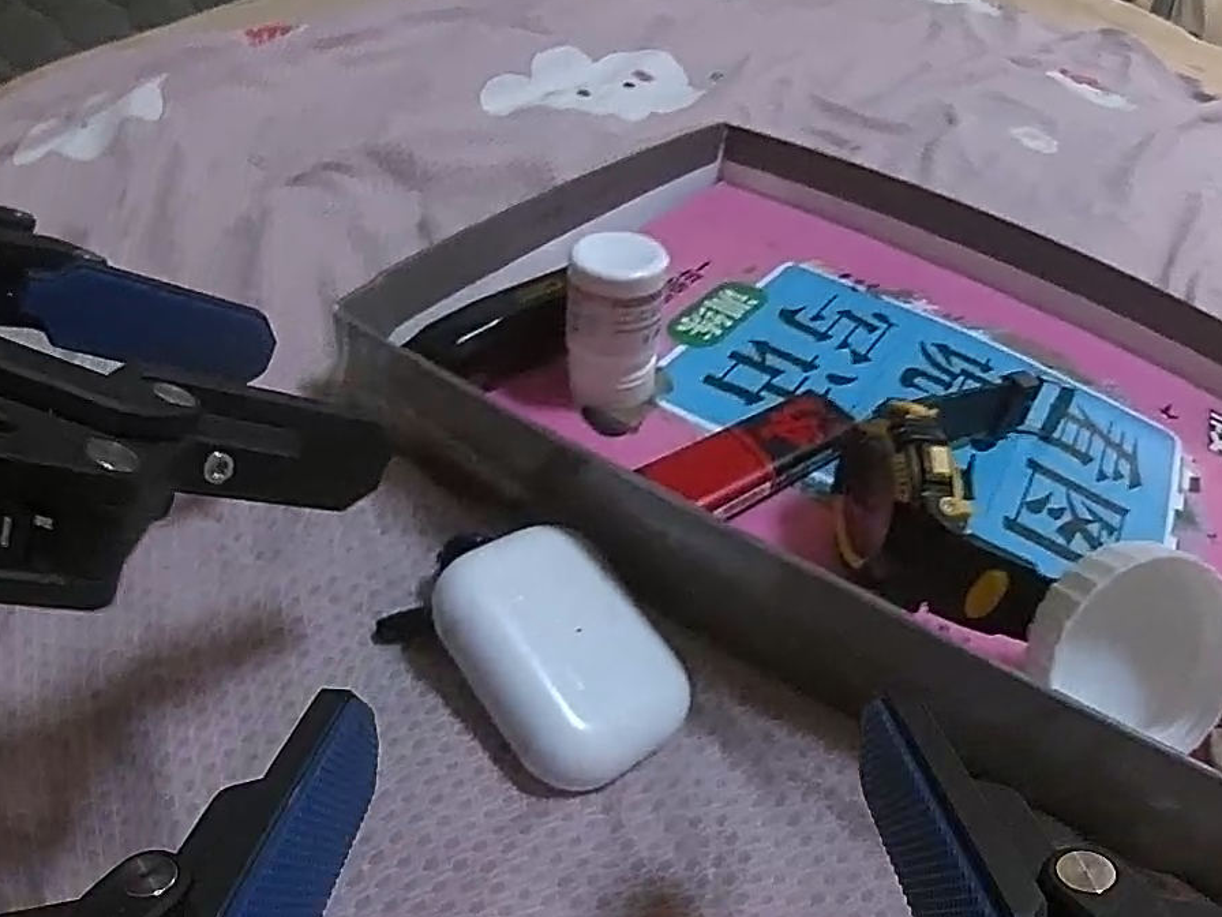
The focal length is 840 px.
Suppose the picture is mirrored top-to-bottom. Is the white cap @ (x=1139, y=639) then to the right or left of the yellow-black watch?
Right

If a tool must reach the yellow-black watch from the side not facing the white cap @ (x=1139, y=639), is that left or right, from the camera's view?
Left

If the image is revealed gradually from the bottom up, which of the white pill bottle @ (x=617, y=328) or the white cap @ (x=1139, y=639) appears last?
The white pill bottle

